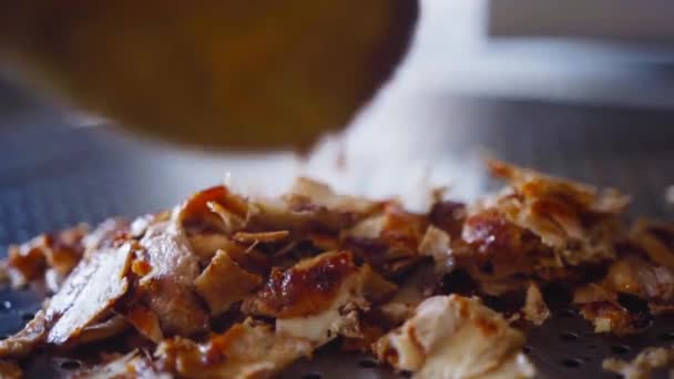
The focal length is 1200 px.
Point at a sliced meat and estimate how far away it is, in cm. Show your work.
Location: (561, 213)
Endpoints: (491, 171), (618, 238)
Span in the image = √((618 − 491)² + (238 − 171)²) = 144 px
Physical span ≈ 4.8 cm
Depth = focal length × physical span / span in the image = 1200 × 4.8 / 144 = 40.0 cm
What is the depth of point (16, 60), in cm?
37.1
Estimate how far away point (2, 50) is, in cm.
36.6
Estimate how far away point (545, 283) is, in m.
0.392
